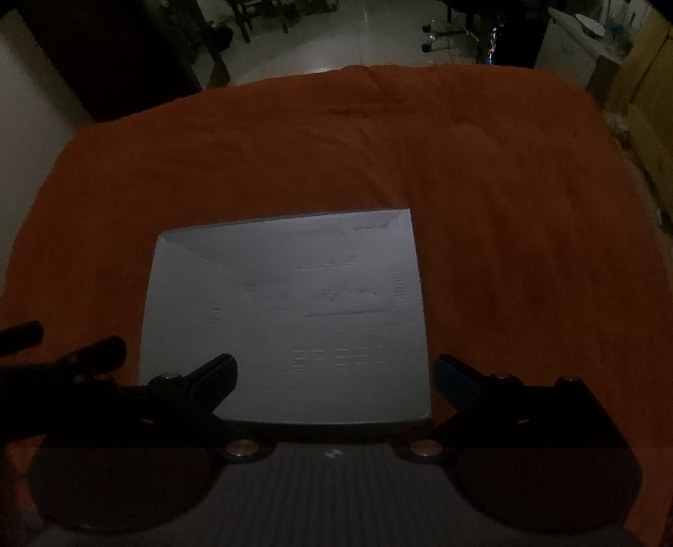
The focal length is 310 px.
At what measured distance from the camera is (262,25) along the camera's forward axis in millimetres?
1881

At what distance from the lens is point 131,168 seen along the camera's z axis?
0.647 meters

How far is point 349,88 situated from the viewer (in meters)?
0.622

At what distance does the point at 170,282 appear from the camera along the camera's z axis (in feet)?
1.216

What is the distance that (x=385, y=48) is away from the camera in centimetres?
149.1

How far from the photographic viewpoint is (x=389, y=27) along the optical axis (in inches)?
63.27

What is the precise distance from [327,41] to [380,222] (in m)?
2.002

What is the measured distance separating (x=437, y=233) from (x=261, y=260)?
27.3cm

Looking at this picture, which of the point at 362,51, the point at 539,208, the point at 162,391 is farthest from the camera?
the point at 362,51

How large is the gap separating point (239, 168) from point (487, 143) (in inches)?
19.53

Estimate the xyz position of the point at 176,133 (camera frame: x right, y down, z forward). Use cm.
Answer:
(-43.3, -39.3, 66.0)

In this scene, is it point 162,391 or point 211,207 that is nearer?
point 162,391

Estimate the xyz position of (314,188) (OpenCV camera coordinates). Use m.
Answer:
(-0.051, -0.171, 0.535)

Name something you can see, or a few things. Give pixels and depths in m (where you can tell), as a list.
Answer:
- orange cloth (504, 189): 0.485 m
- paper (287, 319)

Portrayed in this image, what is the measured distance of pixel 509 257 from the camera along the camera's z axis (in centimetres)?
44.3

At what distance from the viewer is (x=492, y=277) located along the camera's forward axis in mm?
436

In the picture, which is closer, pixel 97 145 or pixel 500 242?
pixel 500 242

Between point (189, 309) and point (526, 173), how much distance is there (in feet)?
1.982
